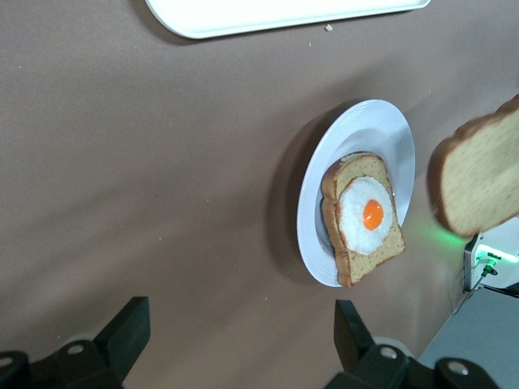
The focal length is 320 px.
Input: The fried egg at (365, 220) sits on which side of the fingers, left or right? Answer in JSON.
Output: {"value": "right"}
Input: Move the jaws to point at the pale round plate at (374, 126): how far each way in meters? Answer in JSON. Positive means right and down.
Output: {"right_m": 0.135, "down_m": -0.126}
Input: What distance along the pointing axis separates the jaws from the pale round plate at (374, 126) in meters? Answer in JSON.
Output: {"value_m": 0.197}
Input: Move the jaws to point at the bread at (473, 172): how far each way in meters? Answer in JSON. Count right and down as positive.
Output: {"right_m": 0.211, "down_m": -0.075}
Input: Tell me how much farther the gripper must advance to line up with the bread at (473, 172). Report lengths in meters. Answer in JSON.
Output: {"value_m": 0.140}
